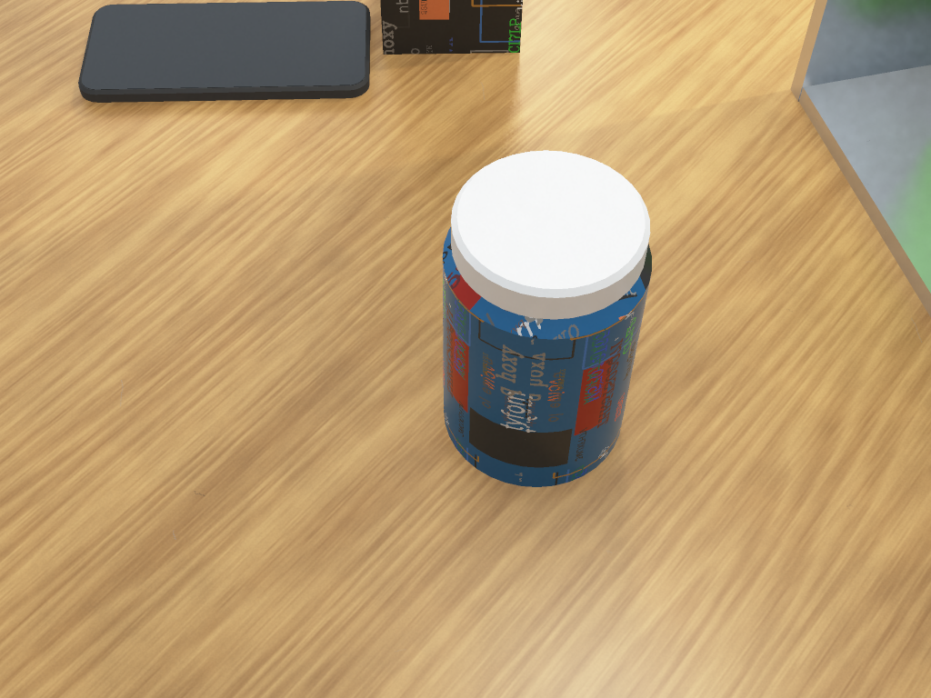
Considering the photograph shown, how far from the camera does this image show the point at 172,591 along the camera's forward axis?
0.468 metres

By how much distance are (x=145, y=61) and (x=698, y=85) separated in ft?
0.916

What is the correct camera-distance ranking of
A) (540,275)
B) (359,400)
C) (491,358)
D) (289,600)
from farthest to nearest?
(359,400) > (289,600) > (491,358) > (540,275)

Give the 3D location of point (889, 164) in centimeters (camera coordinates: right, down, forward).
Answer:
(19.9, -8.7, 59.3)

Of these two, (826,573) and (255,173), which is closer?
(826,573)

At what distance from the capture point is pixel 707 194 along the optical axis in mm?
593

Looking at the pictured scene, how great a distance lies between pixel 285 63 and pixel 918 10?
0.309 meters

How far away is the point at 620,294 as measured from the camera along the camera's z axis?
0.414 m

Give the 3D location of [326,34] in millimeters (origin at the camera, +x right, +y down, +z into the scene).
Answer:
(-71, -162, 648)

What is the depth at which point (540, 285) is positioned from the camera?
402mm

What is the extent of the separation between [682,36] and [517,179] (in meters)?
0.272

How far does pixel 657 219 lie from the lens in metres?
0.583

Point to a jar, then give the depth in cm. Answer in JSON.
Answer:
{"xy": [542, 314], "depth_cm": 40.9}

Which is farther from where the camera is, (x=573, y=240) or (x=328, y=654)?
(x=328, y=654)

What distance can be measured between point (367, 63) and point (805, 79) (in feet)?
0.713

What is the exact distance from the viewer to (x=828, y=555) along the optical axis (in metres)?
0.480

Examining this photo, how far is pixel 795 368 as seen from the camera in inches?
20.98

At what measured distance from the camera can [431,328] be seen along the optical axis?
0.544 m
